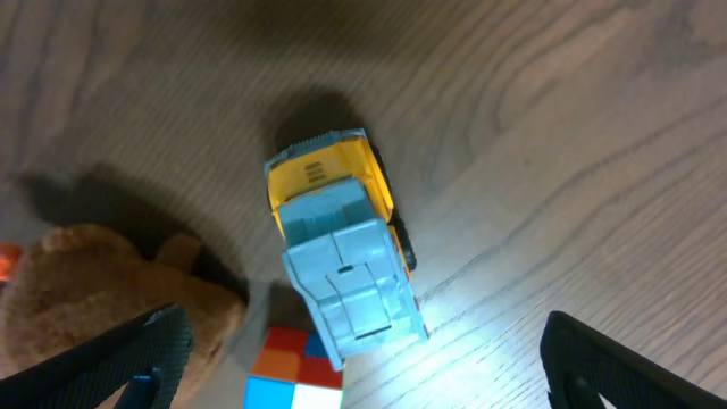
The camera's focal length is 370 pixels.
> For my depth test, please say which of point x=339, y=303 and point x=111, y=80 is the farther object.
Probably point x=111, y=80.
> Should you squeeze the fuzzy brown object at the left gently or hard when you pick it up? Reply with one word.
Gently
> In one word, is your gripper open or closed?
Open
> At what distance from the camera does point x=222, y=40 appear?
Roughly 20.2 cm from the viewpoint.
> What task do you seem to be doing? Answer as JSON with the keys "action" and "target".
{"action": "reaching to pick up", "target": "toy truck"}
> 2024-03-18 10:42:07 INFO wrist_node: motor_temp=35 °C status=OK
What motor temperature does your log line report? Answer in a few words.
35 °C
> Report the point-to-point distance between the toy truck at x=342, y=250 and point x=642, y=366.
About 10.4 cm.
